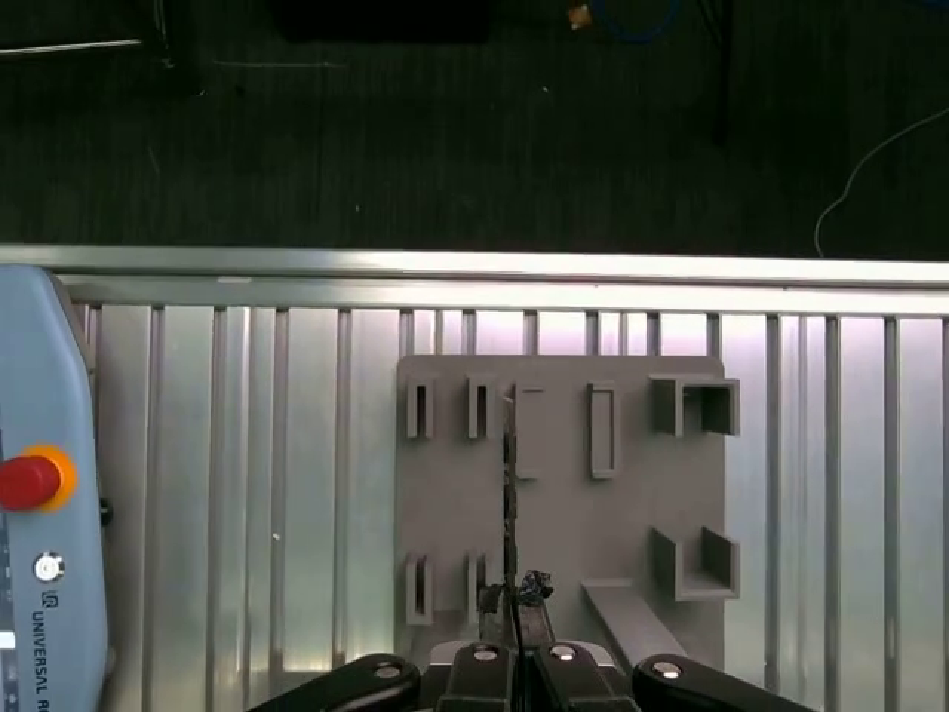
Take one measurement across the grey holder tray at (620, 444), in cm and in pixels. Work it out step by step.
Actual span: about 20.5 cm
Opposite edges: (396, 511), (722, 511)
Apparent span = 722 - 396 = 326 px
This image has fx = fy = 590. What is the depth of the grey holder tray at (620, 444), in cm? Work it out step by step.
Depth = focal length * actual span / apparent span = 590 * 20.5 / 326 = 37.1 cm
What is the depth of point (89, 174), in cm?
117.2
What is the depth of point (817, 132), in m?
1.212
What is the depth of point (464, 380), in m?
0.367
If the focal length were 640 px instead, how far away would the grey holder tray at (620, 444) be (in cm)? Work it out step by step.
Depth = focal length * actual span / apparent span = 640 * 20.5 / 326 = 40.2 cm
